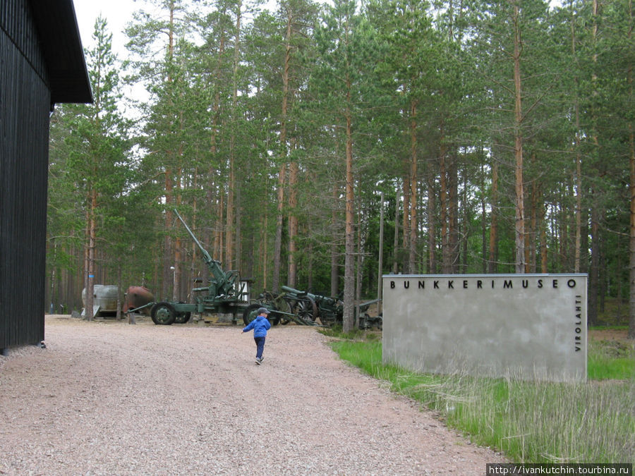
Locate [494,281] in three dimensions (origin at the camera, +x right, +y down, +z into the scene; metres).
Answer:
(3.39, 0.83, 11.11)

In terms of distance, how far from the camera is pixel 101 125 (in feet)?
78.0

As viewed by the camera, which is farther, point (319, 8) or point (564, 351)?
point (319, 8)

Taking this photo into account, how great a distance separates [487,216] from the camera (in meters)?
39.3

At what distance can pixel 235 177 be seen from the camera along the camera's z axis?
30500mm

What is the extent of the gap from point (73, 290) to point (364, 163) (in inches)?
1295

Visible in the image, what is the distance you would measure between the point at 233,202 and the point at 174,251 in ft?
13.5

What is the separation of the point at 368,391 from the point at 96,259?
57.9 feet

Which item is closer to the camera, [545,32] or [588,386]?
[588,386]

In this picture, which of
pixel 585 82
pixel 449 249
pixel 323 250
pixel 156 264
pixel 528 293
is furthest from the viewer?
pixel 156 264

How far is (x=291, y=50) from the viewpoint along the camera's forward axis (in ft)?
88.7

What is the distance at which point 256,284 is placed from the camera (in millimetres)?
47125

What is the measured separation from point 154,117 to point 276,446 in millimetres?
24022

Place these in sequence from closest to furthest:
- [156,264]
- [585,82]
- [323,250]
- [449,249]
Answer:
[585,82]
[449,249]
[323,250]
[156,264]

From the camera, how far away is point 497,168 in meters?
24.7

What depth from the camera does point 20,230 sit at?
1145 centimetres

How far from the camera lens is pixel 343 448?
5891mm

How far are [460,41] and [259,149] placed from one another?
966 centimetres

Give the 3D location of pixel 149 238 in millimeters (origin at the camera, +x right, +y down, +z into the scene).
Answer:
(-10427, 44, 35875)

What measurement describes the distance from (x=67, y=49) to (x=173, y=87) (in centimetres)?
1323

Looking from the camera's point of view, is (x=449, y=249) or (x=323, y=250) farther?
(x=323, y=250)

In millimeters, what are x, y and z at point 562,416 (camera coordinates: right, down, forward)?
(2789, 2030, 6586)

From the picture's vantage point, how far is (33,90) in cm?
1220
